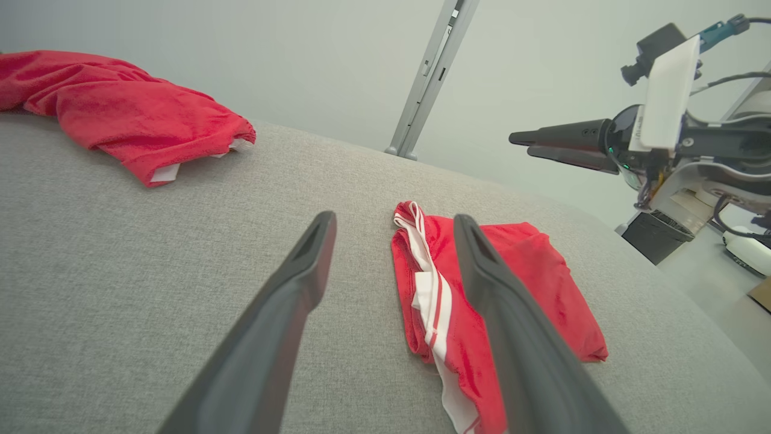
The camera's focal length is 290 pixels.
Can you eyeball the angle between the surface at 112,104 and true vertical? roughly 38°
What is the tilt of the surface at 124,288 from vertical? roughly 90°
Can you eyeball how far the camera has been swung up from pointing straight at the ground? roughly 52°
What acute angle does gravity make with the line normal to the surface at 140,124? roughly 30°
